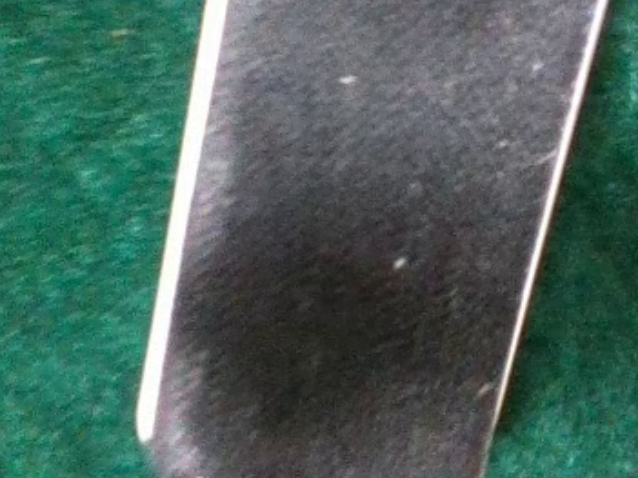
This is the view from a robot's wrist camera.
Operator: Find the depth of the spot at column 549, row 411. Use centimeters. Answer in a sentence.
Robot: The spot at column 549, row 411 lies at roughly 21 centimeters from the camera.
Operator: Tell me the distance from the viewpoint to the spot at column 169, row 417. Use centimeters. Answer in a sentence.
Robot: Looking through the camera, the spot at column 169, row 417 is about 17 centimeters away.
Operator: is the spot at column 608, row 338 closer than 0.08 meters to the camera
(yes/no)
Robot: no
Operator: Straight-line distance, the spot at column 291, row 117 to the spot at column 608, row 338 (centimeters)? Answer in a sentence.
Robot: The actual distance between the spot at column 291, row 117 and the spot at column 608, row 338 is close to 8 centimeters.
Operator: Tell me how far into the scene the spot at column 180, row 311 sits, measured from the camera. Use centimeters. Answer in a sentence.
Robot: The spot at column 180, row 311 lies at roughly 17 centimeters from the camera.
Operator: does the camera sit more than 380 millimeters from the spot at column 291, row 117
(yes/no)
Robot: no
